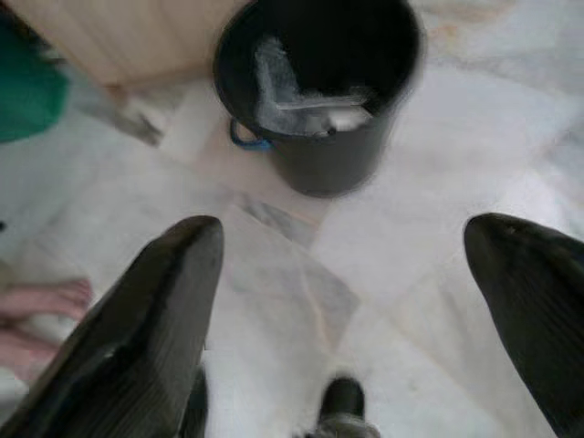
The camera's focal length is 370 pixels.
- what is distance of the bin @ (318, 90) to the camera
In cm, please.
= 74.9
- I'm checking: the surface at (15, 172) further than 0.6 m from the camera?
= Yes.
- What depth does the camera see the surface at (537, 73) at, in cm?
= 78.6
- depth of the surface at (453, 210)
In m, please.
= 0.722
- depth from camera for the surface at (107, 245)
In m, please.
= 0.852
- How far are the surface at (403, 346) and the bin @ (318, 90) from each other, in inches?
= 20.5
